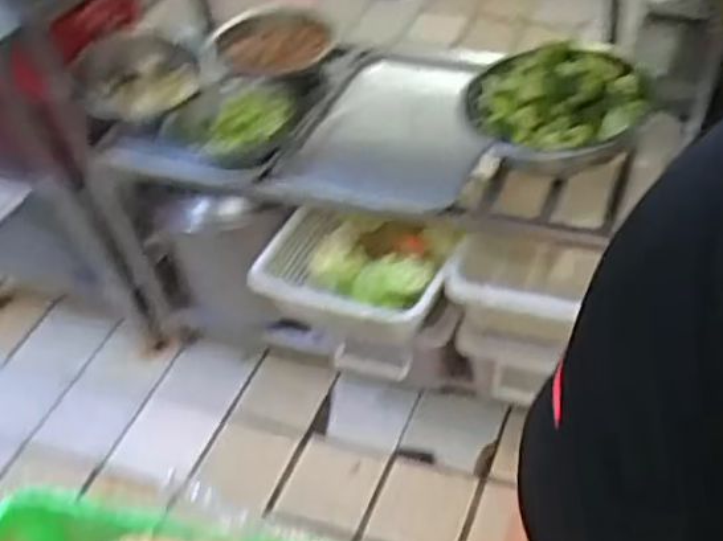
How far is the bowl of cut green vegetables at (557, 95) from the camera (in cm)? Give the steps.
Edge pixels: (463, 108), (652, 94)
Real size ~ 30.3 cm
Size in pixels = sqrt((652 - 463)**2 + (108 - 94)**2) = 190 px
Focal length ~ 830 px
Distance from the camera = focal length * real size / size in pixels = 830 * 30.3 / 190 = 132.4 cm
